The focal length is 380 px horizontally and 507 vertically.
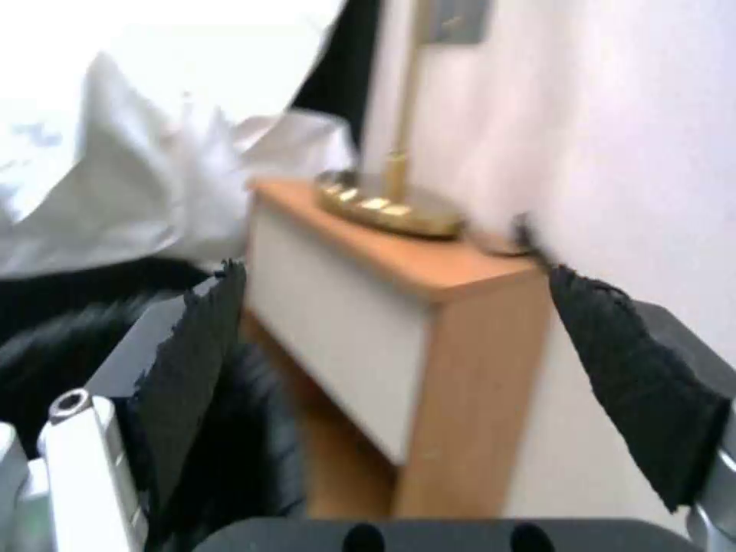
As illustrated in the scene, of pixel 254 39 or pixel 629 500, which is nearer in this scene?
pixel 629 500

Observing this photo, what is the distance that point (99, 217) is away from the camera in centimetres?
46.1

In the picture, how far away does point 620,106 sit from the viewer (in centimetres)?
51.9

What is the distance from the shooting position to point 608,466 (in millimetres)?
547

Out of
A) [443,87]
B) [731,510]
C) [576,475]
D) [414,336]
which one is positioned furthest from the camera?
[443,87]

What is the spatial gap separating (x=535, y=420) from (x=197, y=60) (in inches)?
29.43

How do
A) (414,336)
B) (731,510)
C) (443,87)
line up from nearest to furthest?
(731,510) → (414,336) → (443,87)

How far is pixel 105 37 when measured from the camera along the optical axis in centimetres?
40.3

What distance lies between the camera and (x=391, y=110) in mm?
816

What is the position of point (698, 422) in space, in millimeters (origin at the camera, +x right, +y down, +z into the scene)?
(64, 21, 71)

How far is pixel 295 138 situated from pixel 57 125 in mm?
419

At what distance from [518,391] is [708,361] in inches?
20.38

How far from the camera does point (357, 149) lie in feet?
2.88

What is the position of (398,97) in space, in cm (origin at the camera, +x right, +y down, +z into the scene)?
(6.5, -29.1, 80.0)

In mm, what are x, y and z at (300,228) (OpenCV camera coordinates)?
(-89, -49, 492)

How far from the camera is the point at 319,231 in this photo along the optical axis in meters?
0.45

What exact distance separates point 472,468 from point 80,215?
1.828ft

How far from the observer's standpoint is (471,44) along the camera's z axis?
68.1cm

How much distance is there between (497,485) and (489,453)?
0.09m

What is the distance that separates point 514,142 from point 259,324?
496mm

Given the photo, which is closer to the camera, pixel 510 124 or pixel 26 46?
pixel 26 46

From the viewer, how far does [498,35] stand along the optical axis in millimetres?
642

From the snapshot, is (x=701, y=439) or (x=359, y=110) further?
(x=359, y=110)
